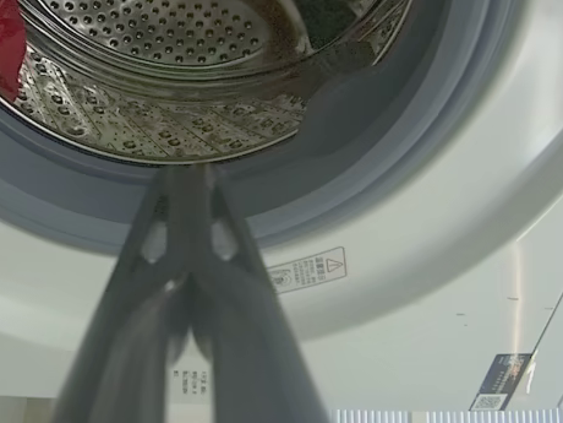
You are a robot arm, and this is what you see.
Prompt: What's the camera's distance to point 482,19? Answer in cm. Number only.
Response: 30.1

Prompt: Please report the distance between the lens and point 436,15. Answer in cm. Number only.
Response: 30.8

Prompt: Compared with point 455,64, is point 104,70 closer to the camera? (yes/no)
Response: No

Prompt: How far is point 482,19 located from point 53,97? Answer in cm. Number only.
Response: 47.6

Prompt: Point 53,97 vs point 484,388: is the first one nearer the camera? (yes/no)
Response: No

Prompt: dist point 436,15 to point 521,140? Answer in cm. Number only.
Response: 8.7

Prompt: How far is point 521,140 from where the picture was taken? Answer in cm. Number only.
Response: 34.5

